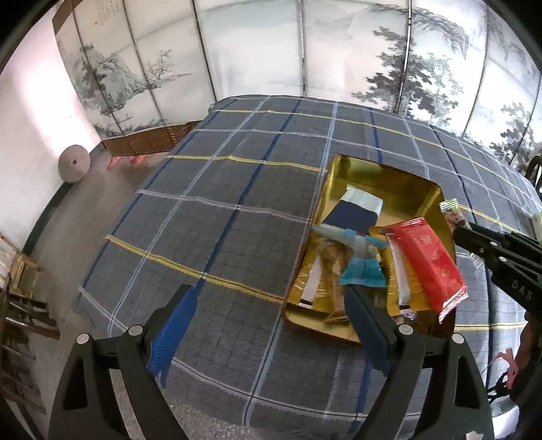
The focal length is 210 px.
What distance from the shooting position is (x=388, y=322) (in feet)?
0.239

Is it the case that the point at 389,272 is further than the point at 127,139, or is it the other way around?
the point at 127,139

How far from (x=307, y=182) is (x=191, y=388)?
1.031 feet

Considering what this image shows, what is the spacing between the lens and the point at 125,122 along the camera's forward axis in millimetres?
1222

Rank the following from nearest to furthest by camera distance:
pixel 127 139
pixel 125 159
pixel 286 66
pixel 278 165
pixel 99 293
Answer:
1. pixel 99 293
2. pixel 278 165
3. pixel 286 66
4. pixel 127 139
5. pixel 125 159

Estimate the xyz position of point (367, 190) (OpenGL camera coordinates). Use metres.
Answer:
(0.149, 0.061, -0.291)

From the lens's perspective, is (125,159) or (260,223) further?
(125,159)

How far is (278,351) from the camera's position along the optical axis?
0.182 metres

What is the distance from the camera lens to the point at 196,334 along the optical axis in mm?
196

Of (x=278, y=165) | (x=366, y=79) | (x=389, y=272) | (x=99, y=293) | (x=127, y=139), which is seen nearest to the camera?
(x=389, y=272)

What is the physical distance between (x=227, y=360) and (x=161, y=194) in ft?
0.957

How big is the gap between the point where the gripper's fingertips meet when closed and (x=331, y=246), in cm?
9.8

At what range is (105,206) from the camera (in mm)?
1318

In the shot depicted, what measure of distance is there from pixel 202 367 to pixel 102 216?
5.527ft

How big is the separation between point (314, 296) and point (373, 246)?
0.072 m

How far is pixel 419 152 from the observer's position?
1.158ft

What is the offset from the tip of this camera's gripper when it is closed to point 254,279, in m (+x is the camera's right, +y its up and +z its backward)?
(-0.017, -0.021, -0.100)

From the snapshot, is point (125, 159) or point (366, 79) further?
point (125, 159)

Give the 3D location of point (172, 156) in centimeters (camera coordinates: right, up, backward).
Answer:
(-21.4, 16.2, -40.1)

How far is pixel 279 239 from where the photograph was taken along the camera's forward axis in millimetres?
259

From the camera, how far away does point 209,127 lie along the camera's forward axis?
1.511 feet

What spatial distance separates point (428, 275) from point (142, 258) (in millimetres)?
346

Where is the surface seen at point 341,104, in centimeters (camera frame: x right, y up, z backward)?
(20.8, 36.6, -50.0)

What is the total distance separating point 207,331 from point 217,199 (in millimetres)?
191

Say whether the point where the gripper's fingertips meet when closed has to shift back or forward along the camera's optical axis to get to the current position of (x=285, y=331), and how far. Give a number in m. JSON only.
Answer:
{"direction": "forward", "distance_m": 0.064}

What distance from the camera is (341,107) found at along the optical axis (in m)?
0.481

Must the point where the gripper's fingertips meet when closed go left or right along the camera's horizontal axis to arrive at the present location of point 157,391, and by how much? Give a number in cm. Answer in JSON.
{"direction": "left", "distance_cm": 3.4}
